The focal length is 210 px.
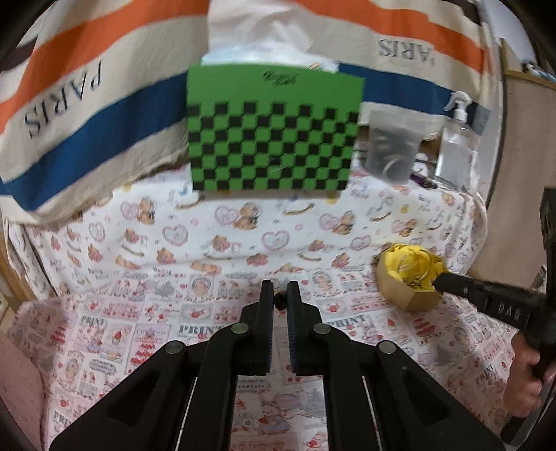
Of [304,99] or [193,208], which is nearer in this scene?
[304,99]

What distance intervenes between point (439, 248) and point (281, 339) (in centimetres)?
36.8

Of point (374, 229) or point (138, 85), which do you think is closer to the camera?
point (138, 85)

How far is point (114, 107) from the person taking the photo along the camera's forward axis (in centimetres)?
15.1

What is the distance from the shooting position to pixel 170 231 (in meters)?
0.252

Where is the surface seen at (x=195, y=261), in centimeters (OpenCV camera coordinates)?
(-11.5, 4.2, 28.5)

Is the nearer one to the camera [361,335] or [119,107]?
[119,107]

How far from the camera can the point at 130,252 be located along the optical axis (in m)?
0.260

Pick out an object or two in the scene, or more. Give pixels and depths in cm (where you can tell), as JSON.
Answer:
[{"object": "green checkered box", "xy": [274, 132], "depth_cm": 18.9}, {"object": "printed cloth", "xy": [173, 250], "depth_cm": 26.6}, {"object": "clear container", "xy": [392, 146]}, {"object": "spray bottle", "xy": [455, 138]}]

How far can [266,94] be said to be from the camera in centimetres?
16.6

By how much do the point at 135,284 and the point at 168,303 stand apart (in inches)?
2.99

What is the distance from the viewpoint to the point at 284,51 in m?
0.179

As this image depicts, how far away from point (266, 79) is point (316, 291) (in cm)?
26.4

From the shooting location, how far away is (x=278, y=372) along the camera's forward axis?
18.2 centimetres

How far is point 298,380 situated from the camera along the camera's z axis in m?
0.175

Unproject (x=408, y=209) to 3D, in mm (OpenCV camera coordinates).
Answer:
(206, -35, 287)

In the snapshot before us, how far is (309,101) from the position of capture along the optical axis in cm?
17.5

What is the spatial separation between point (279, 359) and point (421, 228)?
0.311 meters
